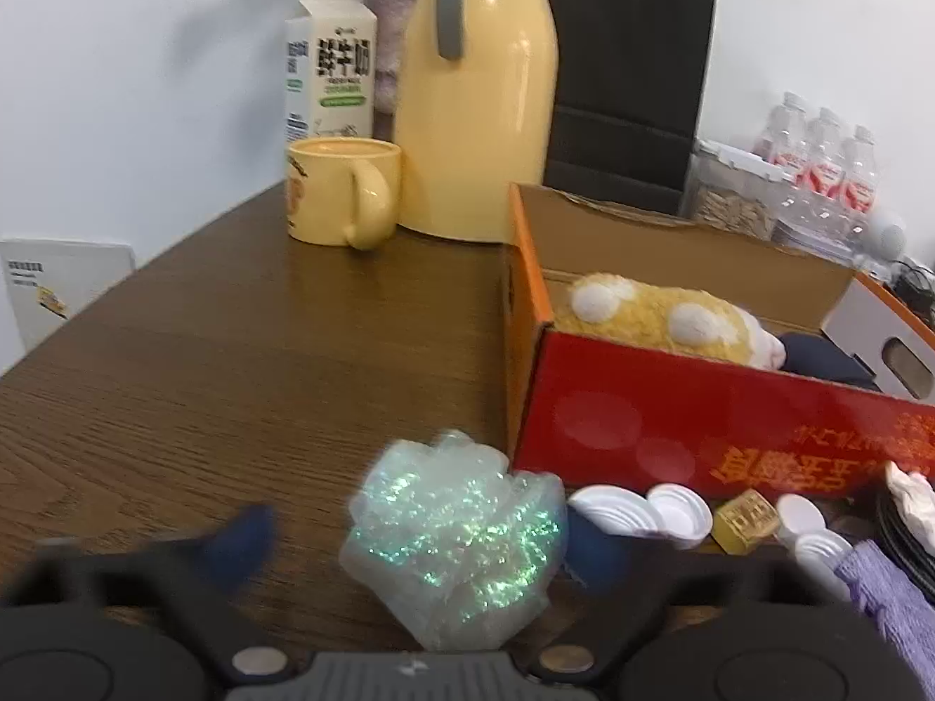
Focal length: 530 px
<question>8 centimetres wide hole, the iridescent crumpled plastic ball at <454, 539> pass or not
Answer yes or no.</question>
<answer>yes</answer>
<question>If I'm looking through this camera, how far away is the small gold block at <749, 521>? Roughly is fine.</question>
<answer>18 centimetres</answer>
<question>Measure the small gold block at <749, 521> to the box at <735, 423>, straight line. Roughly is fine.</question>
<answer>4 centimetres</answer>
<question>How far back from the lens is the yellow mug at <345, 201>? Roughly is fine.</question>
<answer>38 centimetres</answer>
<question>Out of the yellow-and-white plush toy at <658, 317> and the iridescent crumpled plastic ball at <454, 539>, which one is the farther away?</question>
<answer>the yellow-and-white plush toy</answer>
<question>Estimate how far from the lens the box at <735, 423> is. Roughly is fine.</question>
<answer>17 centimetres</answer>
